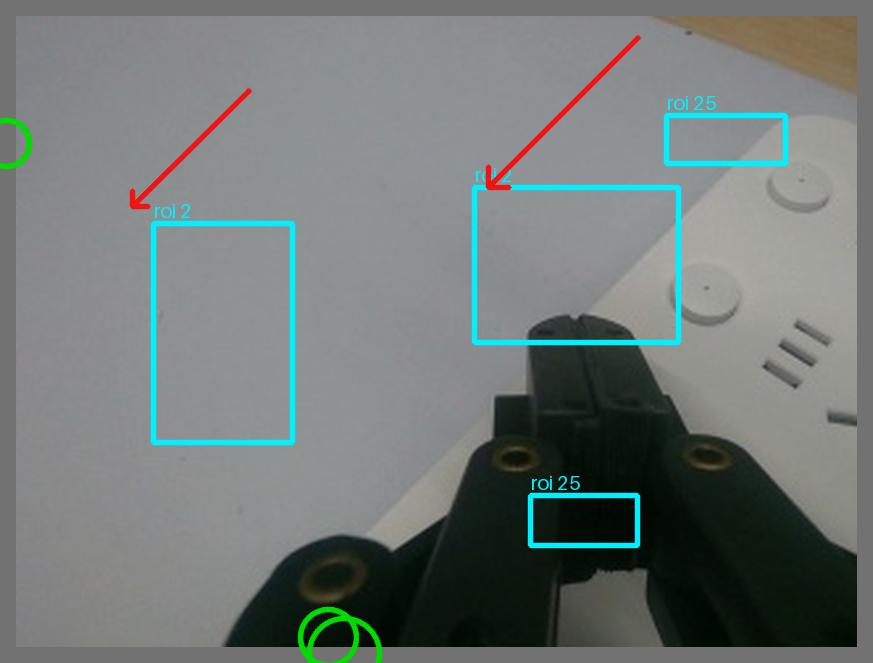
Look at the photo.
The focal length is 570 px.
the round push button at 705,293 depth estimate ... 0.123m
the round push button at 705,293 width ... 0.014m
